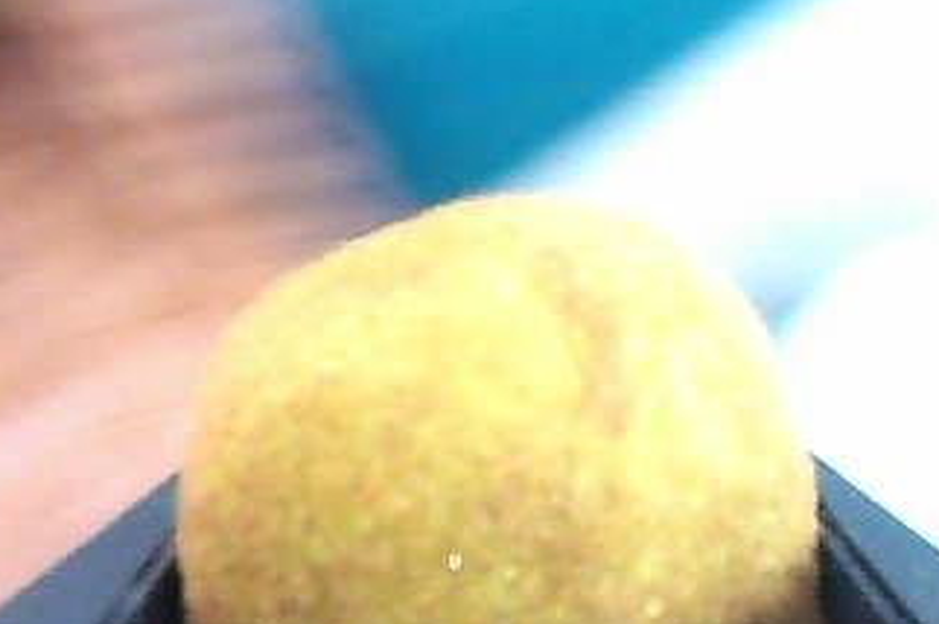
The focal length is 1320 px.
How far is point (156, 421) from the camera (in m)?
0.278
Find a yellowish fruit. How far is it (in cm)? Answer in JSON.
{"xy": [505, 526], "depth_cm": 8.5}
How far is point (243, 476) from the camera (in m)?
0.092
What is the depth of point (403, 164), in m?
0.311
